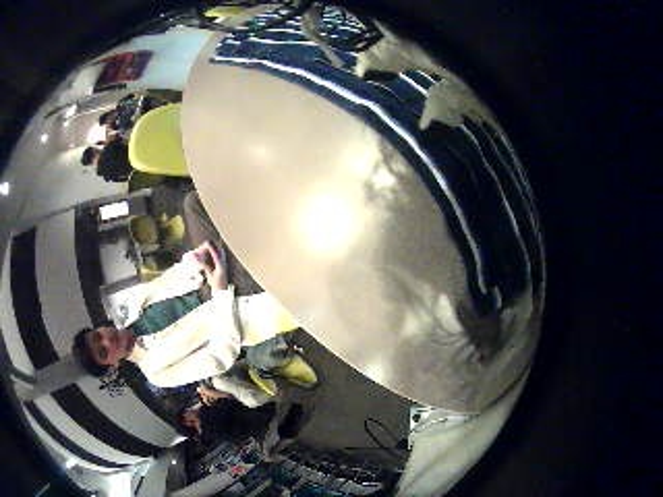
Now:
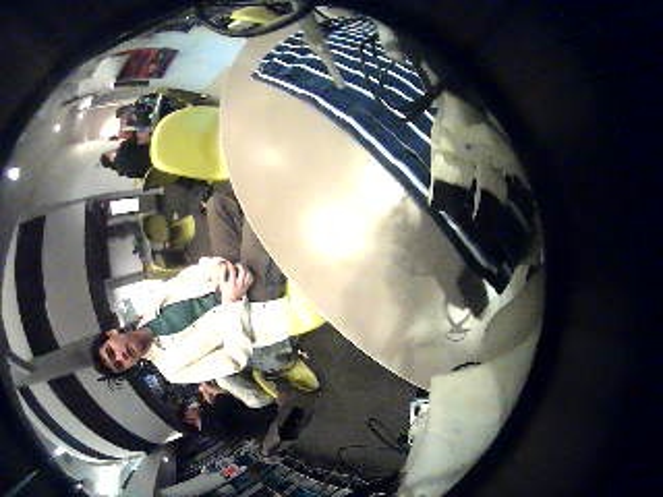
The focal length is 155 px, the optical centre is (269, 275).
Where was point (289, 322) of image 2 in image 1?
[275, 316]
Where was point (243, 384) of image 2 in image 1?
[240, 383]
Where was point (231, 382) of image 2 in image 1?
[227, 381]
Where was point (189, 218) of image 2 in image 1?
[178, 217]
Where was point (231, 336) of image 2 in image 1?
[215, 334]
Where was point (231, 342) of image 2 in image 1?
[215, 340]
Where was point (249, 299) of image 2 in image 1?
[235, 293]
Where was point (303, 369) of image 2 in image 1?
[301, 365]
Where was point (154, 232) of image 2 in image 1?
[141, 235]
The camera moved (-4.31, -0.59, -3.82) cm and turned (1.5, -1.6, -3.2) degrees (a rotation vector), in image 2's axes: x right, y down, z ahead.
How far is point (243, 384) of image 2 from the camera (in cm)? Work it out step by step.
Match in image 1: (240, 383)
Lens distortion: too large to triangulate
Estimated depth ≈ 102.3 cm
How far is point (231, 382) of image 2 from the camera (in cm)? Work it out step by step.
Match in image 1: (227, 381)
Lens distortion: too large to triangulate
Estimated depth ≈ 102.0 cm
